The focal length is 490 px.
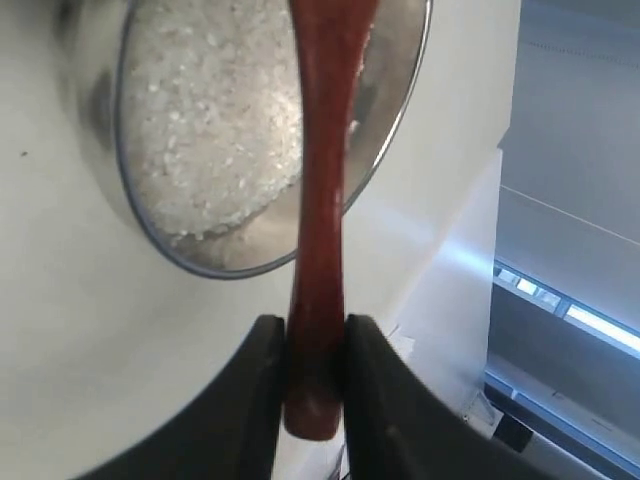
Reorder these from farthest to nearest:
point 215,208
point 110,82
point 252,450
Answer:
point 215,208
point 110,82
point 252,450

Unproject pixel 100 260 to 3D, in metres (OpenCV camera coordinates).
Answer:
(-0.088, 0.017, 0.201)

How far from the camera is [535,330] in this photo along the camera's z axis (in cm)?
249.9

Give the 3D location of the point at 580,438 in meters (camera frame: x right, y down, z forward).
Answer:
(1.672, 1.402, 3.174)

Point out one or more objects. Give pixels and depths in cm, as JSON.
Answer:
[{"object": "bowl", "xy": [236, 259], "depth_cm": 16.9}, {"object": "rice", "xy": [205, 109], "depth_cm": 15.8}, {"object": "spoon", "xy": [320, 189], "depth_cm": 9.6}]

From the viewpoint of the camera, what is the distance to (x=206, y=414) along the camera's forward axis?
0.07 m

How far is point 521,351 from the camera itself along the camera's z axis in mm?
2816

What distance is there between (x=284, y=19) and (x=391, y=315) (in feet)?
1.45

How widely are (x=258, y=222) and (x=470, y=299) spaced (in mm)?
823

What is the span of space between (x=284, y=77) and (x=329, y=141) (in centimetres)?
10.2

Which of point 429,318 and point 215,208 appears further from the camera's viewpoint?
point 429,318

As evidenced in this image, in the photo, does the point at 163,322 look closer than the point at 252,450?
No

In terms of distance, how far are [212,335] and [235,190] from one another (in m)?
0.14

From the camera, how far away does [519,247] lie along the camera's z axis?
182.7cm

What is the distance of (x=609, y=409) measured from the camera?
2712 millimetres

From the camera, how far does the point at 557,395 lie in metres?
3.00

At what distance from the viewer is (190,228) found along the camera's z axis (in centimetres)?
16.3

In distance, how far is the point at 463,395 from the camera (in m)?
1.58
